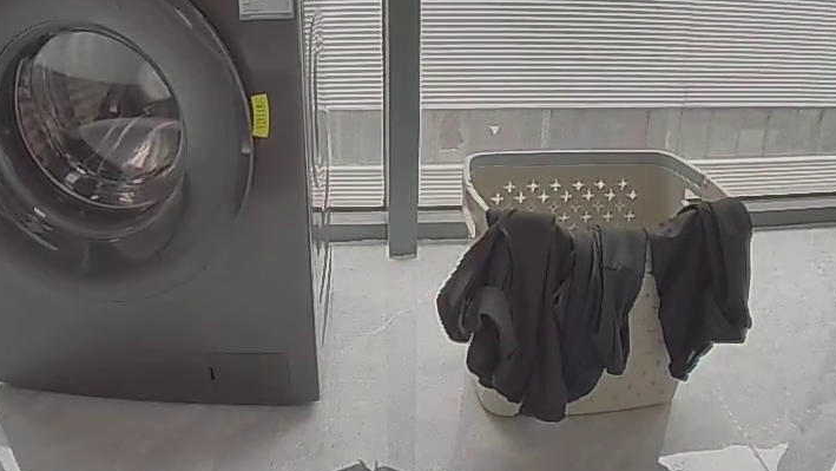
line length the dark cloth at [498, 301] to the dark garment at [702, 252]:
290 mm
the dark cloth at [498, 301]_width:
153 mm
